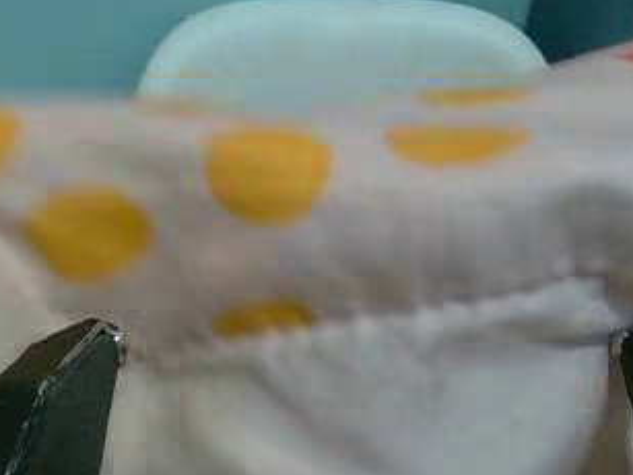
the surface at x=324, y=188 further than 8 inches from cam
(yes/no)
no

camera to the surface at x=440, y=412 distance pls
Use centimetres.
The camera is 10.1 centimetres from the surface at x=440, y=412.

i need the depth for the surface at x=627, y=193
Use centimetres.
Close to 9.7 centimetres.

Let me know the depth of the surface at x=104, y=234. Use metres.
About 0.110 metres from the camera.

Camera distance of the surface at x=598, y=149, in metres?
I'd estimate 0.102 metres.

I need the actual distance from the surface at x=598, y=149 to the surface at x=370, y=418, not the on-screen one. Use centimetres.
approx 4.3 centimetres

